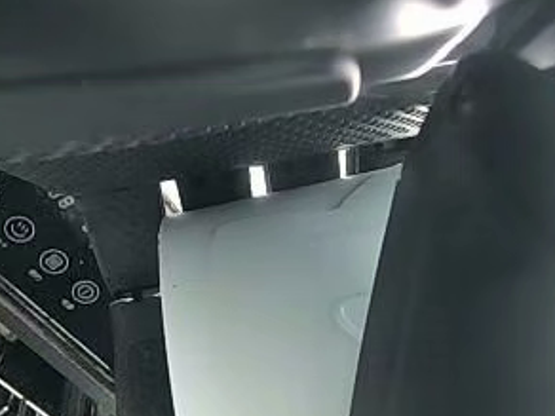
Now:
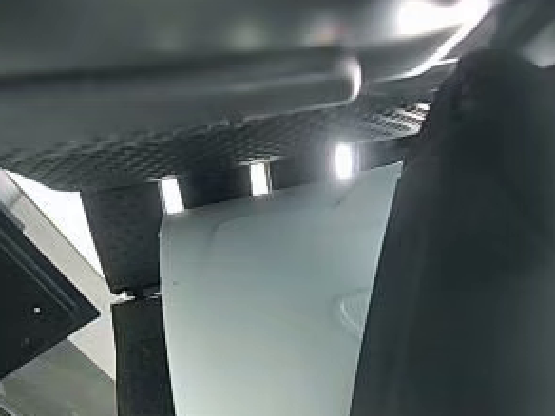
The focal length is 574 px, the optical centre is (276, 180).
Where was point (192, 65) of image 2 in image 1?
on the gripper
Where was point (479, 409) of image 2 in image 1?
on the gripper
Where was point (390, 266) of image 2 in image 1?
on the gripper
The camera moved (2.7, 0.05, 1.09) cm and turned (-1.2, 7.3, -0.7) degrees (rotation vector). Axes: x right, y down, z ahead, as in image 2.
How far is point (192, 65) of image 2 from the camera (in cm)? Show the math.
In image 1: it moves with the camera, so can't triangulate
Depth by eye ~ 6.1 cm
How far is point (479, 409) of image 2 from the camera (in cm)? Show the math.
In image 1: it moves with the camera, so can't triangulate
Depth by eye ~ 6.0 cm
